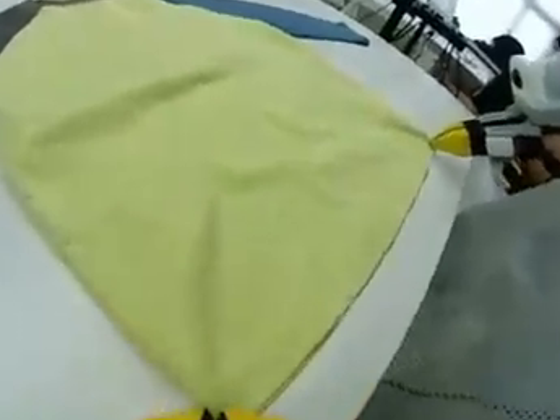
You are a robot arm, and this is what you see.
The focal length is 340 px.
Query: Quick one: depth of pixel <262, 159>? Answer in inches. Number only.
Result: 8.5
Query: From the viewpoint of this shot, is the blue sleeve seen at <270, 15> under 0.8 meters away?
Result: Yes.
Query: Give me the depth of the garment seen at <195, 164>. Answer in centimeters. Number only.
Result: 18.8
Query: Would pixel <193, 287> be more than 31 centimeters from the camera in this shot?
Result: No.
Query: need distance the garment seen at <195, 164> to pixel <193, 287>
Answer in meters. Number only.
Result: 0.076
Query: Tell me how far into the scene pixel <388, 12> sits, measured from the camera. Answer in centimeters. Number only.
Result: 177.8
